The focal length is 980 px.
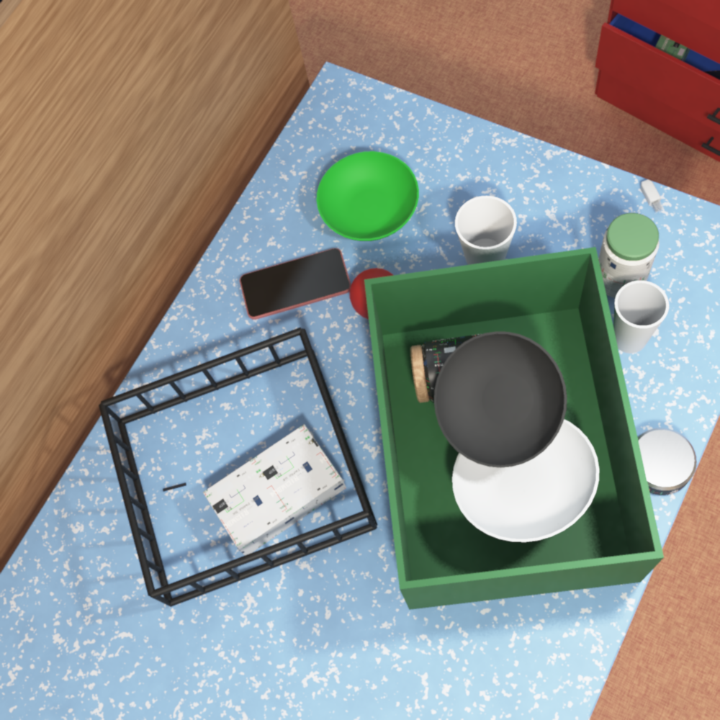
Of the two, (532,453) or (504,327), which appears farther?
(504,327)

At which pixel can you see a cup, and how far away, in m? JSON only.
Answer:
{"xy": [638, 311], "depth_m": 1.354}

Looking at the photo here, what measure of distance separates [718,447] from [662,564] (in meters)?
0.299

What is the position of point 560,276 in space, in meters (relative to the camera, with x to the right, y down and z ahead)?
(0.268, -0.111, 1.305)

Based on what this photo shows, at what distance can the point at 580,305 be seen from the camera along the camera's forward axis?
138.2 cm

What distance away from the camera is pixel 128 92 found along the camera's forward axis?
1265mm

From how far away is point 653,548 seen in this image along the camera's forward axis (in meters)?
1.112

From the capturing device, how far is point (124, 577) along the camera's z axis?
133.5 cm

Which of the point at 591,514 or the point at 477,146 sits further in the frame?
the point at 477,146

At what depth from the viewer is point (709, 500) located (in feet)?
7.061

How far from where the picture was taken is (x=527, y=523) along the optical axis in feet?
4.014

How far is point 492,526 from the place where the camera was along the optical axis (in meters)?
1.217

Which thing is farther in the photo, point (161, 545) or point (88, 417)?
point (88, 417)

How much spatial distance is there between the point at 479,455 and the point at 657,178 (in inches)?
58.85

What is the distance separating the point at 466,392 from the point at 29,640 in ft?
2.213

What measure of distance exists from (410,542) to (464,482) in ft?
0.393

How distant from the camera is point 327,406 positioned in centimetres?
130.1

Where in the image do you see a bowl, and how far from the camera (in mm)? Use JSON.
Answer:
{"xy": [500, 399], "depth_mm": 1241}

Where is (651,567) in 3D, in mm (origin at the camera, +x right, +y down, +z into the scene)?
(345, 246, 1158)
